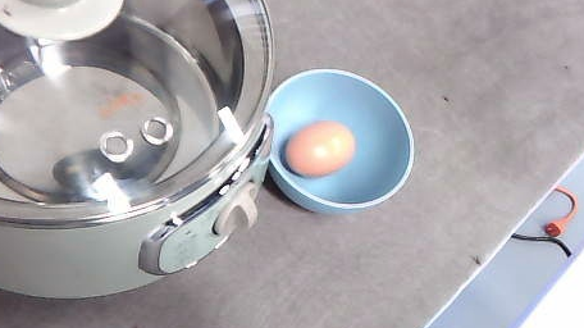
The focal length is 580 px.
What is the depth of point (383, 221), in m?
0.485
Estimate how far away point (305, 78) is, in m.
0.452
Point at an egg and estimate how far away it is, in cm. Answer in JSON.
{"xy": [323, 146], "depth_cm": 44.9}
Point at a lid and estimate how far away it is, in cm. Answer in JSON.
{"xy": [78, 78], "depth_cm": 42.7}
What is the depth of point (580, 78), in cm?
59.7
